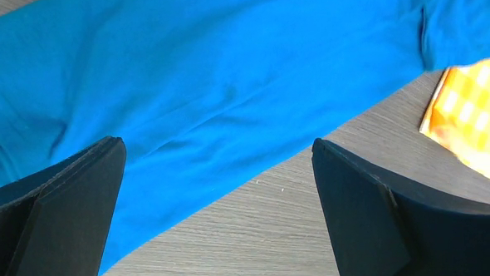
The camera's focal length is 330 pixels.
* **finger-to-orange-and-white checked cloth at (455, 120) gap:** 40.6 cm
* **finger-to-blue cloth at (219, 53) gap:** 11.4 cm
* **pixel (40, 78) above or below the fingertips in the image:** above
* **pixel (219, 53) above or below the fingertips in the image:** above
